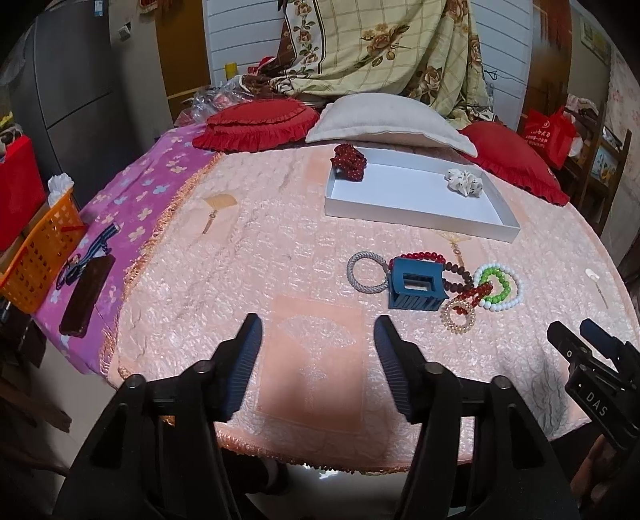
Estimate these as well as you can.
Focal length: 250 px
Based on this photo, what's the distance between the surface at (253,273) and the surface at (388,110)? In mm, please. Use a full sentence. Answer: Measured point to point, the surface at (253,273) and the surface at (388,110) are 508 mm apart.
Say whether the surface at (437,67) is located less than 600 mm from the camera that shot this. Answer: Nope
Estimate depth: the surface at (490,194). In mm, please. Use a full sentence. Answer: The distance between the lens and the surface at (490,194) is 409 mm.
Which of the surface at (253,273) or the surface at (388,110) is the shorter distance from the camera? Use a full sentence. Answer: Measured from the camera, the closer of the surface at (253,273) and the surface at (388,110) is the surface at (253,273).
